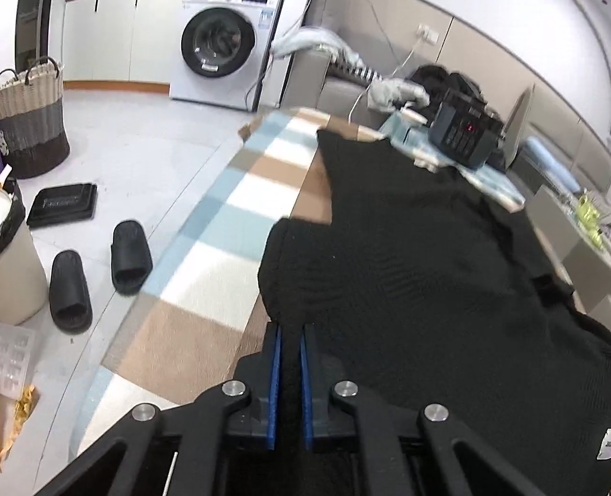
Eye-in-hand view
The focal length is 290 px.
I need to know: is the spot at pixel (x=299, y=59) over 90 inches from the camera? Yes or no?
no

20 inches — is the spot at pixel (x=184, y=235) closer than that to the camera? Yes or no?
yes

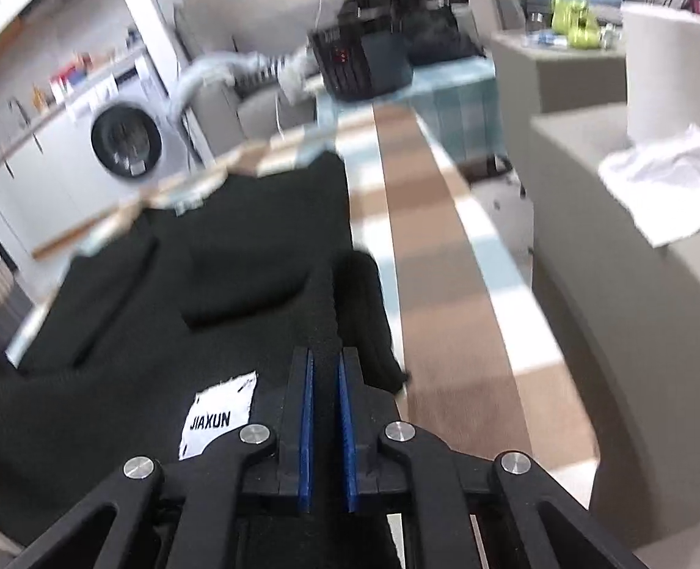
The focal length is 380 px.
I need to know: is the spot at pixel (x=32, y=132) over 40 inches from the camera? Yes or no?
yes

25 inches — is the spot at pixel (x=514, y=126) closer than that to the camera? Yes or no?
no

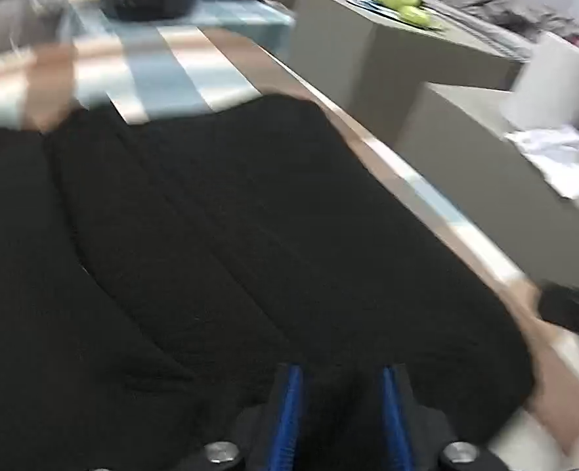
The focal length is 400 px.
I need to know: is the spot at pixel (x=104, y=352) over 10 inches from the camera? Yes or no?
no

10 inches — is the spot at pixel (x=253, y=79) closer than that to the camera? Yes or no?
no

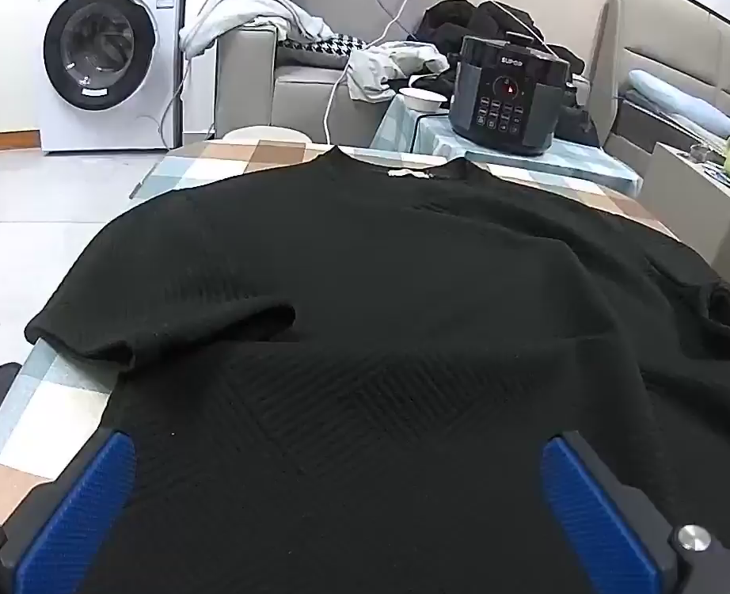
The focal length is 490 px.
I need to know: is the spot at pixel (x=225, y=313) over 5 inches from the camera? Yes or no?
yes

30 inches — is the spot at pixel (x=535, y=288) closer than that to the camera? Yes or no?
yes

